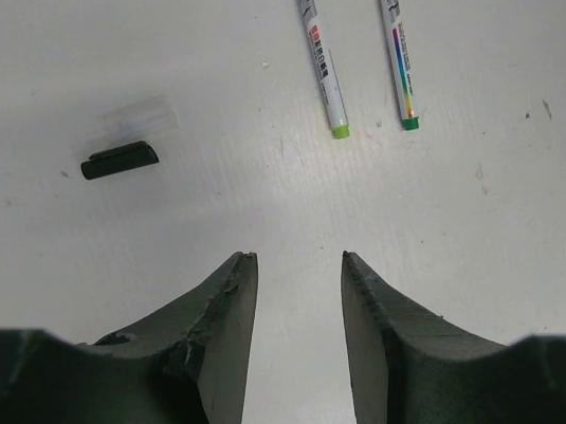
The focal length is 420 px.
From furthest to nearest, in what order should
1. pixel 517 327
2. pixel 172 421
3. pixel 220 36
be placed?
pixel 517 327
pixel 220 36
pixel 172 421

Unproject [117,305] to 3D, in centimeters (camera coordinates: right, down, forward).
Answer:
(-10.2, 5.8, 26.1)

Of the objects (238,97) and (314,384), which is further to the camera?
(314,384)

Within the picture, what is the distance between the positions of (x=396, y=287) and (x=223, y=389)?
216 mm

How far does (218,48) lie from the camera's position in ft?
0.810

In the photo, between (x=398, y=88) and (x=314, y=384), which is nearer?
(x=398, y=88)

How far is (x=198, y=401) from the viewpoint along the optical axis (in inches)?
2.72

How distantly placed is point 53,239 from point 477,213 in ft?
0.909

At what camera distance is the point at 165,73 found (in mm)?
245

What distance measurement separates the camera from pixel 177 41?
243 millimetres

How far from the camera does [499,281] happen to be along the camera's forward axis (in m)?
0.298

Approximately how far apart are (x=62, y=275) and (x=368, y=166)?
20.2 centimetres

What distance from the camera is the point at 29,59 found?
0.767 ft

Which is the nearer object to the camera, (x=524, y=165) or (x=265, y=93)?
(x=265, y=93)

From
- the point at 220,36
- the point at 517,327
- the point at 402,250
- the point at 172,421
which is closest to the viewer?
the point at 172,421

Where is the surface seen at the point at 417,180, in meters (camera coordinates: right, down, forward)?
(0.091, -0.021, 0.277)

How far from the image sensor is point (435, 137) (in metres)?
0.275

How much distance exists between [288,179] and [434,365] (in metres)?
0.222

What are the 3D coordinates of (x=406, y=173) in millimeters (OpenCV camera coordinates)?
(83, -26, 276)

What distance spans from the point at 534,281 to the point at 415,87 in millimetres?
172

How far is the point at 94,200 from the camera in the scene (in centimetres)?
25.0

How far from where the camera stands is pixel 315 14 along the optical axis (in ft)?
0.809

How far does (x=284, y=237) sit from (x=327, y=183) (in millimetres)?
45
